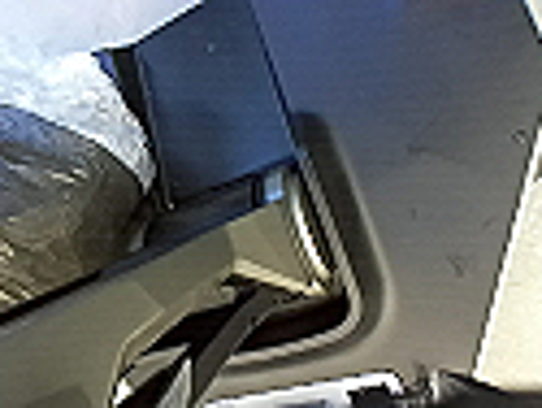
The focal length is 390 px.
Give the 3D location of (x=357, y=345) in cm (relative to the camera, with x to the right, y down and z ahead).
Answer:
(8.2, 13.3, 37.3)

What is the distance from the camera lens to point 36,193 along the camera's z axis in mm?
287

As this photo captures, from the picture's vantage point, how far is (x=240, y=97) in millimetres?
455

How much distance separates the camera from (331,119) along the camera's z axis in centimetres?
38.1

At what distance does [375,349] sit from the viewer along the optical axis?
0.370 m

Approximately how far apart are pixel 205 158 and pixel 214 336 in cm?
28.9

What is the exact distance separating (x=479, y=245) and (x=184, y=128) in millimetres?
348

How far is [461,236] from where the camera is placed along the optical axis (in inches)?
13.90

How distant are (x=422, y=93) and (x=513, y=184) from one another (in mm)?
111

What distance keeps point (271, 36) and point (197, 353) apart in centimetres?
32.0

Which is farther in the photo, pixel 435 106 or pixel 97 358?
pixel 435 106

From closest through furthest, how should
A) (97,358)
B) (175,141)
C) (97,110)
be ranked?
1. (97,358)
2. (97,110)
3. (175,141)

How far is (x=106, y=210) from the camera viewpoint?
1.149 feet

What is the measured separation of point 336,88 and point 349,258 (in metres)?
0.164

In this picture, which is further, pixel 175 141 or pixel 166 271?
pixel 175 141

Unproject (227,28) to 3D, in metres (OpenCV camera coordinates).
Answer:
(-0.051, -0.207, 0.460)

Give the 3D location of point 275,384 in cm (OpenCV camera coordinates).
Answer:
(0.4, 18.4, 40.1)

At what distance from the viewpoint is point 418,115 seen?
14.29 inches

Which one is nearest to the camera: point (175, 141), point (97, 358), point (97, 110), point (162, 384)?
point (162, 384)

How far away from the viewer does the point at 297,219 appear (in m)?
0.321

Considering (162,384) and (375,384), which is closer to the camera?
(162,384)

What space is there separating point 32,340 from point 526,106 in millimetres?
384

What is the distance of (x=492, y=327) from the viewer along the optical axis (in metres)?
0.349
